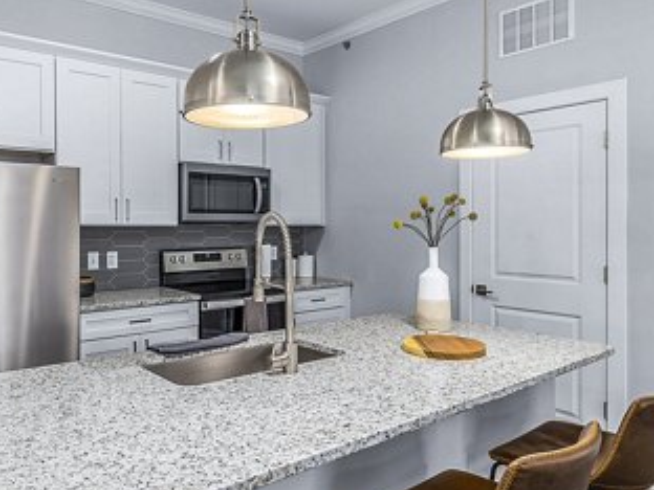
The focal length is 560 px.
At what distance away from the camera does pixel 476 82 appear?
371 centimetres

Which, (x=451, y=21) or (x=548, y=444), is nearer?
(x=548, y=444)

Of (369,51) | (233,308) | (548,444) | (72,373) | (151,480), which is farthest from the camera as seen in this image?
(369,51)

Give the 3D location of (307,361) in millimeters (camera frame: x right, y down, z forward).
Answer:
(-79, 409, 2000)

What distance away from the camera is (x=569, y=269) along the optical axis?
10.8 feet

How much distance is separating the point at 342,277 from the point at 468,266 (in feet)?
3.97

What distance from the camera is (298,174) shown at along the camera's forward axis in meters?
4.56

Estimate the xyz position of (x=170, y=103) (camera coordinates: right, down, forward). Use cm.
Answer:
(-107, -96, 371)

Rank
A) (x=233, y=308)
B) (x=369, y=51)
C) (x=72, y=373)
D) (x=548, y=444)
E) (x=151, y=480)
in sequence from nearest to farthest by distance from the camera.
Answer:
(x=151, y=480) → (x=72, y=373) → (x=548, y=444) → (x=233, y=308) → (x=369, y=51)

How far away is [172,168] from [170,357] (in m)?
2.18

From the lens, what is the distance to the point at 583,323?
3.25 metres

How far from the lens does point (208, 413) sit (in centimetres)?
133

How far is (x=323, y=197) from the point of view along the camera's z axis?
4778 millimetres

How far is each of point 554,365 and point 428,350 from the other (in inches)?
15.5

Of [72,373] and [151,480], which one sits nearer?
[151,480]

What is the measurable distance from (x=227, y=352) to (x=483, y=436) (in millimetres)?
947

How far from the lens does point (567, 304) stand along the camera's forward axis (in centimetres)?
332

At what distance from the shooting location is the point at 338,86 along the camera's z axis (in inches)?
184

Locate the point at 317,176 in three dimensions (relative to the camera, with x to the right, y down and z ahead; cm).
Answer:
(-10, -58, 472)

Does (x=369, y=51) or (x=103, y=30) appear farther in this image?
(x=369, y=51)

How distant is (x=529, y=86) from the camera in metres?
3.47

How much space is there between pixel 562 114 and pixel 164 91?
96.8 inches

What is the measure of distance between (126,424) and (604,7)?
3200 millimetres
